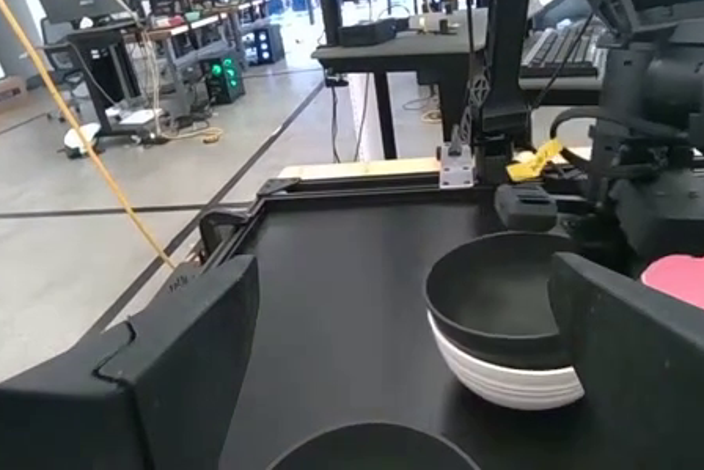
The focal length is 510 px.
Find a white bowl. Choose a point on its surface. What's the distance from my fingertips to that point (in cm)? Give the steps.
Where the fingertips would meet: pixel (407, 281), depth ≈ 11.0 cm
White bowl: pixel (514, 373), depth ≈ 35.0 cm
Forward = object depth - fingertip depth = 35.0 - 11.0 = 24.0 cm
Right of the fingertips ≈ 9.6 cm
Down from the fingertips ≈ 10.6 cm
Distance = sqrt(forward^2 + right^2 + down^2) = sqrt(24.0^2 + 9.6^2 + 10.6^2) = 27.9 cm
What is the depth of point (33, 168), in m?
3.932
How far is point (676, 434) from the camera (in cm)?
7.1
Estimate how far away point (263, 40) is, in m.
5.628
